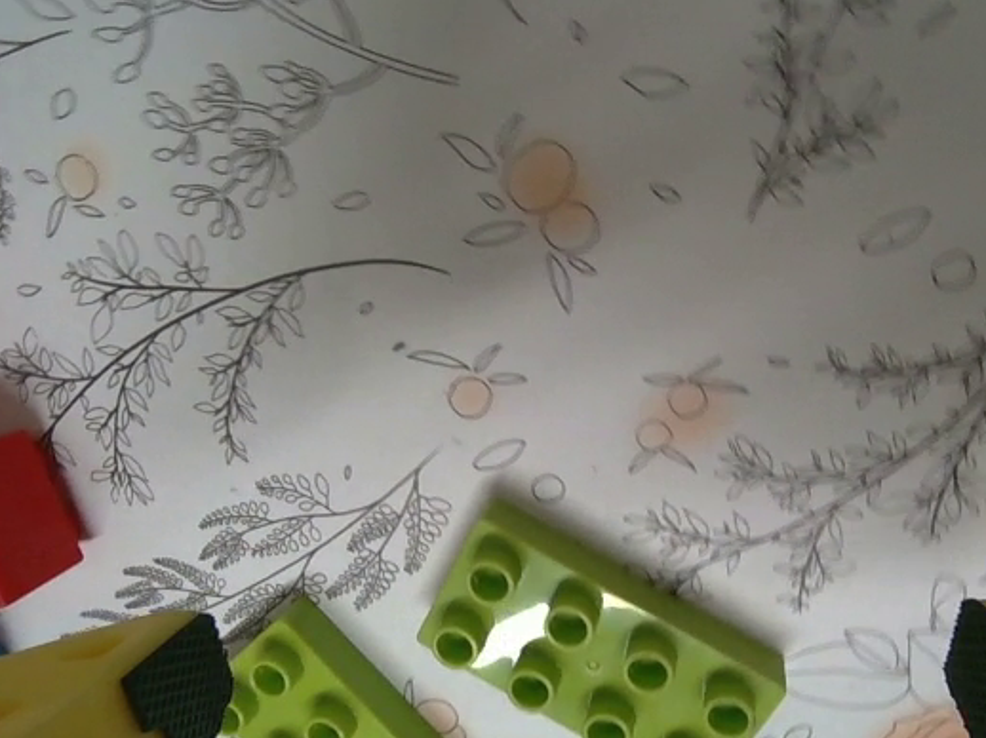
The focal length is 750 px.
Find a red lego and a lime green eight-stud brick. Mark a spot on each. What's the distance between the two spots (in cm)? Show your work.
Red lego: pixel (21, 524), depth: about 15.2 cm
Lime green eight-stud brick: pixel (659, 685), depth: about 13.2 cm
Difference across the image: about 13.2 cm
Depth difference = 15.2 - 13.2 = 2.0 cm
Straight-line distance = sqrt(difference across the image^2 + depth difference^2) = sqrt(13.2^2 + 2.0^2) = 13.4 cm
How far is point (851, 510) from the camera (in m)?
0.130
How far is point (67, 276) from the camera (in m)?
0.151
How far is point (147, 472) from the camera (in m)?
0.159
